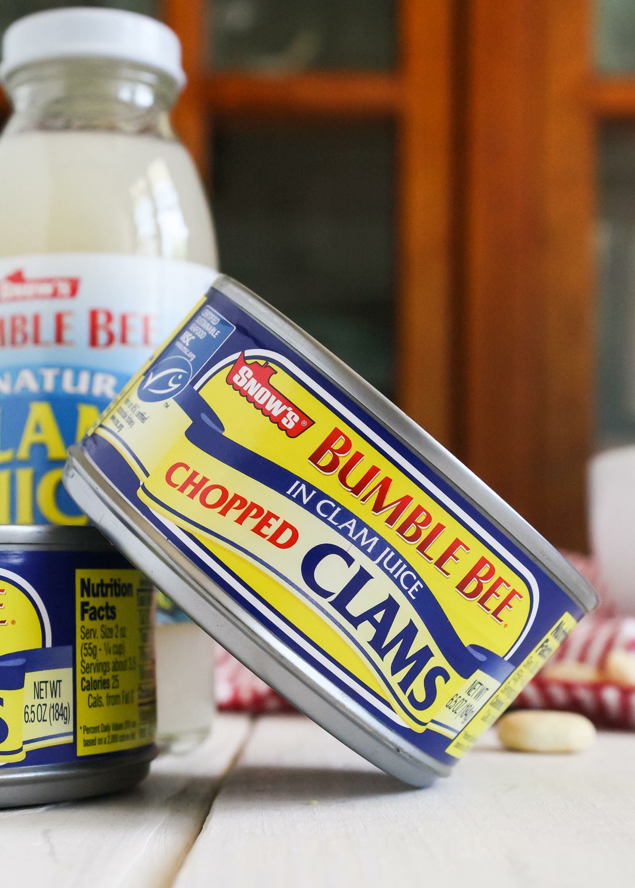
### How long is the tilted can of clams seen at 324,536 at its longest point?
The longest measurement of the tilted can of clams seen at 324,536 is around 0.082 m.

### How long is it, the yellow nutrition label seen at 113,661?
Taking its longest dimension, the yellow nutrition label seen at 113,661 measures about 0.031 m.

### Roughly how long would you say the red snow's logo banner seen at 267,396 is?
A ruler laid along the red snow's logo banner seen at 267,396 would read about 0.016 m.

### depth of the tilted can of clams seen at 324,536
The camera sees the tilted can of clams seen at 324,536 at a depth of 0.239 m.

